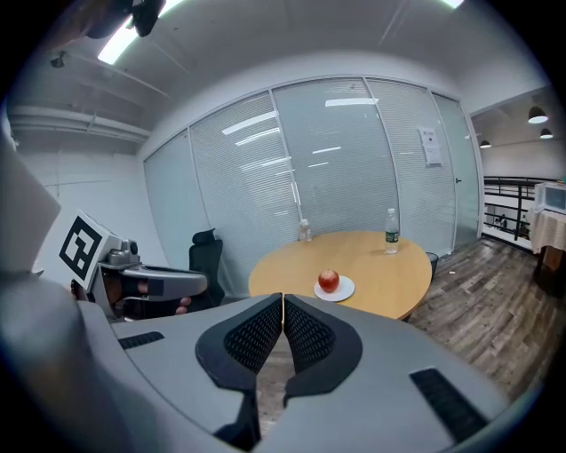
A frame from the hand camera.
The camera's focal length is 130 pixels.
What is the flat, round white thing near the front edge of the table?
A plate.
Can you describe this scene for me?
This is a wide, fisheye view of an indoor office-like space, with a gripper's dark jaws in the foreground. A rounded wooden table holds a red apple on a white plate and a couple of bottles, with tall glass partitions behind it. A black chair stands to the left, and a grey wood-look floor stretches off to the right.
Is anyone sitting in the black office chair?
No, the black chair is empty.
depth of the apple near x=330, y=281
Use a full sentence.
The apple near x=330, y=281 has a depth from the camera of 422mm.
